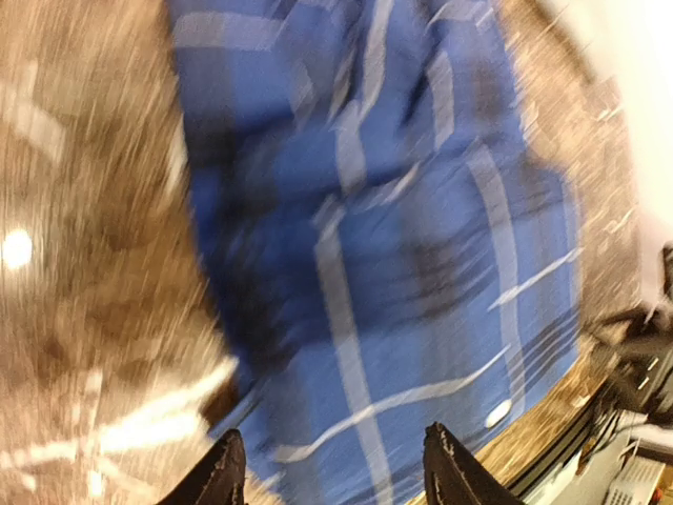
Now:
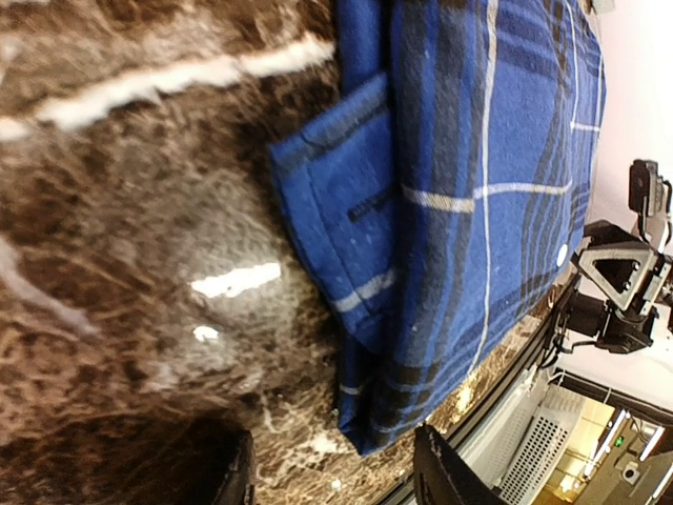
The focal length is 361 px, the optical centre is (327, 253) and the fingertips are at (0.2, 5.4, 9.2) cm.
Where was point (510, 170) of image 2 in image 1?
[398, 385]
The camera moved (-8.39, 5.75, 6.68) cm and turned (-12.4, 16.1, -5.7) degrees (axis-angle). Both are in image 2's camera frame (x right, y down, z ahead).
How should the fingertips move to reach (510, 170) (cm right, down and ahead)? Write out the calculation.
Match in image 1: (398, 385)
Lens distortion: large, but it has little effect on this depth
Without the rotation = (398, 385) rotated by (12.4, -16.1, 5.7) degrees = (286, 301)
Disparity in x = 286 − 510 = -224 px
Pixels from centre = 286 − 327 = -41 px
Depth = (focal length × move right − pixels from centre × move ahead) ÷ disparity = (361 × (-8.39) − (-41) × 6.68) ÷ (-224) = (-3028.79 − (-273.88)) ÷ (-224) = -2754.91 ÷ (-224) = 12.3 cm
Right of the camera ≈ 7.0 cm
Down from the camera ≈ -3.2 cm
Offset = (right, down, depth) − fingertips = (7.0, -3.2, 12.3) − (0.2, 5.4, 9.2) = (6.8, -8.6, 3.1) cm
If I closed now, would that point be between the fingertips? no
